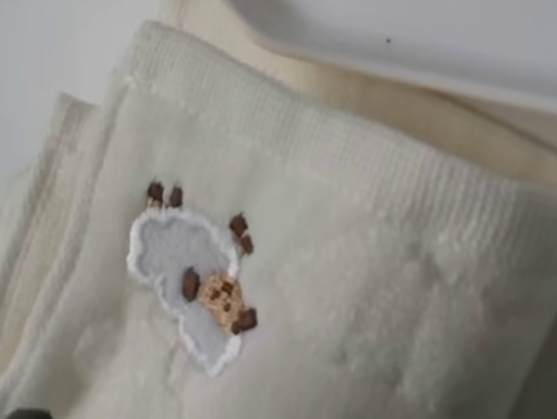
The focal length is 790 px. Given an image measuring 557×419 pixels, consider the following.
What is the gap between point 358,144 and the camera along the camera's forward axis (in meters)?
0.138

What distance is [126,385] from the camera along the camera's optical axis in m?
0.169

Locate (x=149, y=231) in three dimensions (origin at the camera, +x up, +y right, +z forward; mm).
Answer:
(-5, -27, 167)

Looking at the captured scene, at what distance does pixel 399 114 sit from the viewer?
0.160m

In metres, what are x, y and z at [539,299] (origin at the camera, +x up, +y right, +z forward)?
(-0.015, 0.043, 0.129)

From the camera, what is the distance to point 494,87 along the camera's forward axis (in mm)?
149

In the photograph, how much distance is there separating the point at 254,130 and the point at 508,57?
4.9 cm

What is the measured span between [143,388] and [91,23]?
0.338 feet

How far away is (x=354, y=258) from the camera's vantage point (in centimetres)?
13.4

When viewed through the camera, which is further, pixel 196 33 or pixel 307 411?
pixel 196 33

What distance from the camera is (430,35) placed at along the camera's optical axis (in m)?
0.156

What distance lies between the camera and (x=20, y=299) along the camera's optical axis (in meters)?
0.188

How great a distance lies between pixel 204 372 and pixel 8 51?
0.132 m

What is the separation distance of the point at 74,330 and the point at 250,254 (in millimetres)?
48

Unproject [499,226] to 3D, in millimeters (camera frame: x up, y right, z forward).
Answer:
(-3, 34, 123)

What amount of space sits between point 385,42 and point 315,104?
0.027 meters

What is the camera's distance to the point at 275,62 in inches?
7.00

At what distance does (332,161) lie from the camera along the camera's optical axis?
0.141 m

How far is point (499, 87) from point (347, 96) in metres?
0.032
